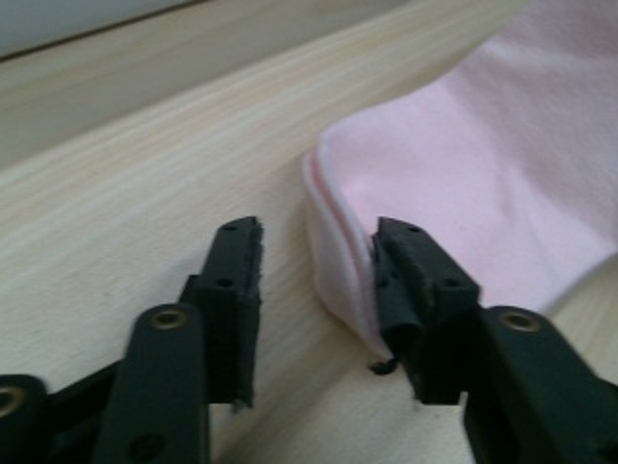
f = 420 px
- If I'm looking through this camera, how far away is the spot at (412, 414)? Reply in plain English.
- 10.9 centimetres.
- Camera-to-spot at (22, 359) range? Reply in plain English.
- That's 9.3 centimetres.
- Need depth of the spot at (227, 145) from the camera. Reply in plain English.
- That's 14.0 centimetres.
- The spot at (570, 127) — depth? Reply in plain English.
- Close to 14.1 centimetres.
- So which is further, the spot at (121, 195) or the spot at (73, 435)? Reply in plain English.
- The spot at (121, 195), by depth.
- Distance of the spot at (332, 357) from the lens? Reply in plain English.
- Somewhere near 11.2 centimetres.
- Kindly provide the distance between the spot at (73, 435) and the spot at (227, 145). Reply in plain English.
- About 10.1 centimetres apart.
